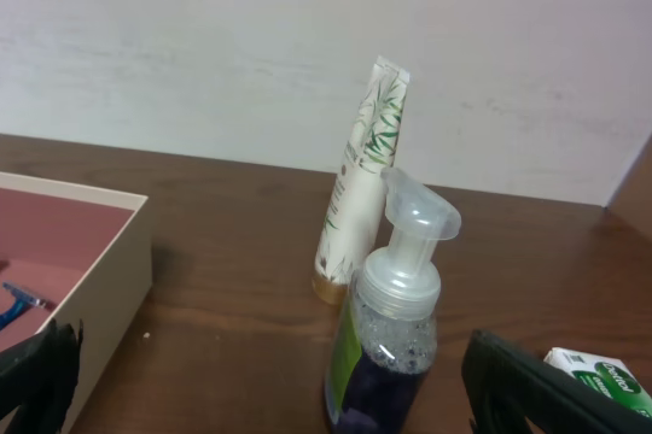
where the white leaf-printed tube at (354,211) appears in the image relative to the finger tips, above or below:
Above
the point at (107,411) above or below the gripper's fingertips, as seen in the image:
Below
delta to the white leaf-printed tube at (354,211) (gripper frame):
Right: 7cm, down: 5cm, forward: 21cm
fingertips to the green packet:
32cm
